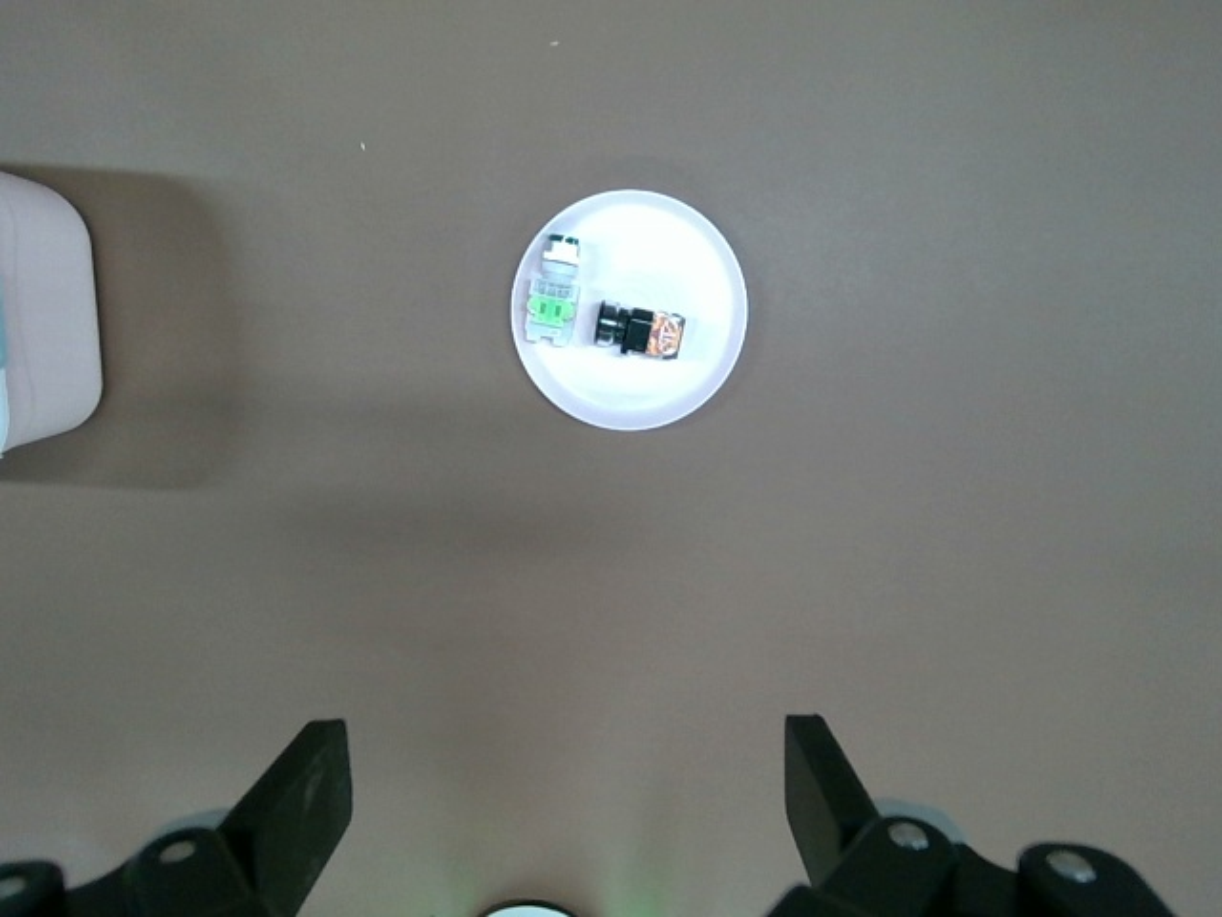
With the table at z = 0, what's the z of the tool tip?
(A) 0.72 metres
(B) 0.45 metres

B

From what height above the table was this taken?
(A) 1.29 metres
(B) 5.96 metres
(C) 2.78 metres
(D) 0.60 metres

D

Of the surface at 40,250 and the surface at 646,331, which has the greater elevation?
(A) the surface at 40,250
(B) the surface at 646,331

A

